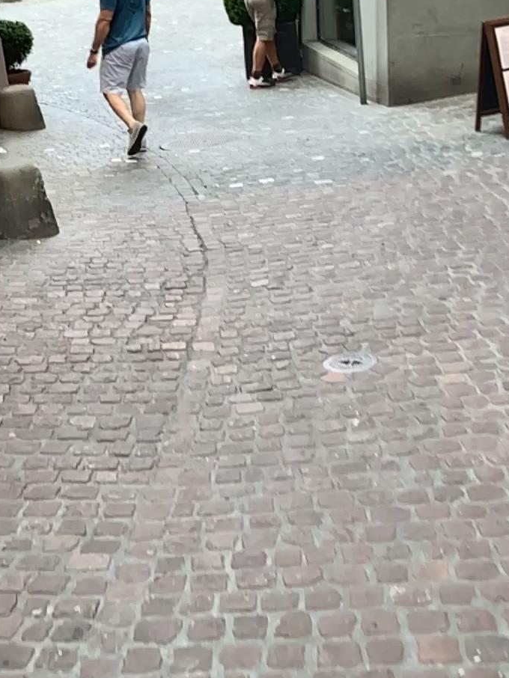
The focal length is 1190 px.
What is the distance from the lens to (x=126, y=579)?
311cm

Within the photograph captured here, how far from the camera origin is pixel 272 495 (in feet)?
11.6

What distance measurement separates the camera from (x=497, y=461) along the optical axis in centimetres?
363

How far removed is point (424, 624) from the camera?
2.81 meters

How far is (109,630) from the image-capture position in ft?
9.46

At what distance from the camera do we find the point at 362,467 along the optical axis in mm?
3682

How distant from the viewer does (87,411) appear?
4252mm
